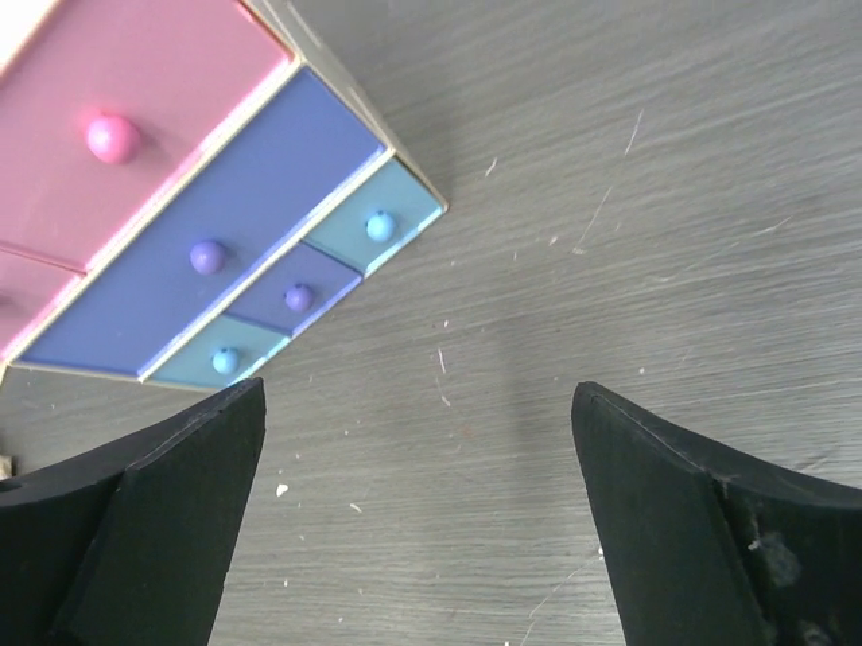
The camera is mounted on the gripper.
Are my finger tips less than 14 centimeters off from the purple drawer seen at (306, 281)?
No

What is the fingertip distance to the round knob seen at (112, 135)? No need to be exact.
Roughly 17 centimeters

